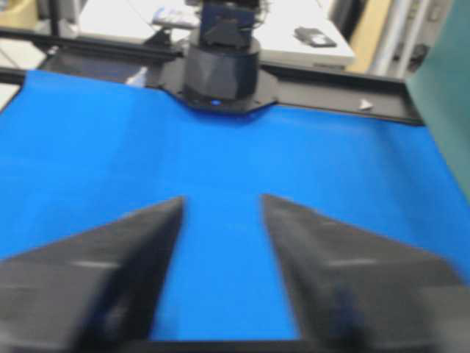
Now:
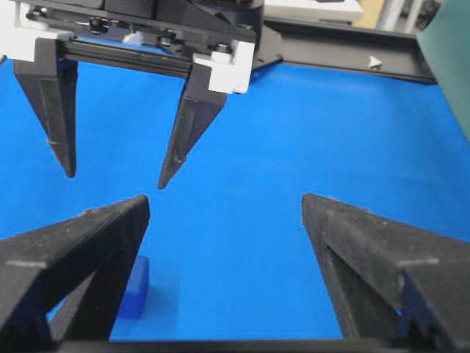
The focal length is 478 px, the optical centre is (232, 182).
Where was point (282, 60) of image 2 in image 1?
[277, 102]
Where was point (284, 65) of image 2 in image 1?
[279, 107]
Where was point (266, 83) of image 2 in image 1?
[261, 124]
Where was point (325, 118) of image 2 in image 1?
[318, 157]
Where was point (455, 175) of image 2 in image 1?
[442, 213]
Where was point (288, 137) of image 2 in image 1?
[283, 175]
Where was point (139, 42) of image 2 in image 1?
[142, 84]
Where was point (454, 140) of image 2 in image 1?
[442, 179]
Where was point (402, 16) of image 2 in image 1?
[394, 59]
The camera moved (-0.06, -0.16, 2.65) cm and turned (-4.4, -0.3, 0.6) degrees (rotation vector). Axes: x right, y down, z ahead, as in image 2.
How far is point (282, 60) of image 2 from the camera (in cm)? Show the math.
Match in image 1: (277, 102)
Lens distortion: small
Corrected for the turn = (277, 102) rotated by (4.4, 0.3, -0.6) degrees = (279, 63)
Parallax in x = 279 − 282 = -3 px, too small to triangulate
Depth ≈ 75.8 cm
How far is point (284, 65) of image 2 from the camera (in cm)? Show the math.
Match in image 1: (279, 107)
Lens distortion: small
Corrected for the turn = (279, 107) rotated by (4.4, 0.3, -0.6) degrees = (281, 68)
Parallax in x = 281 − 284 = -3 px, too small to triangulate
Depth ≈ 75.9 cm
